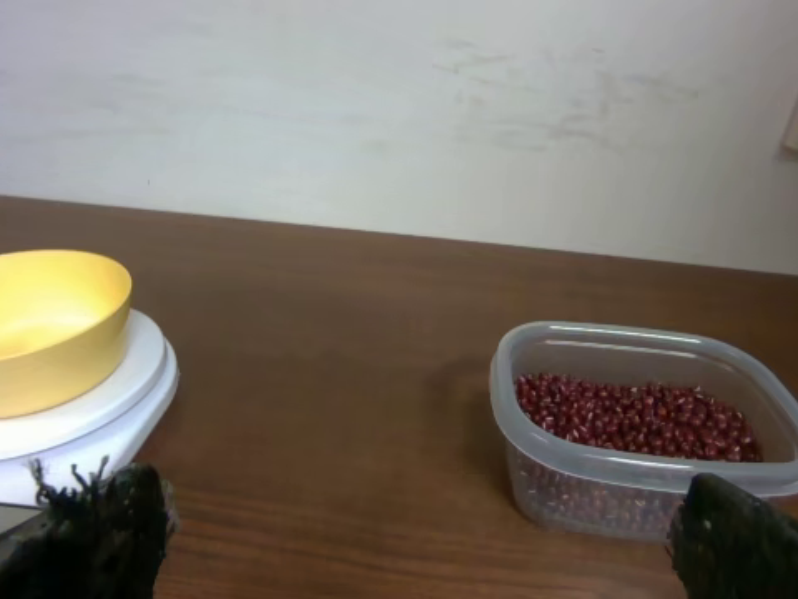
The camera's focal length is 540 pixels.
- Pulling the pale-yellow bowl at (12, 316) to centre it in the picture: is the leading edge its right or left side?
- Right.
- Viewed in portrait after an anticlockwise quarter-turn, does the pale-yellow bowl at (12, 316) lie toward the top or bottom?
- Bottom.
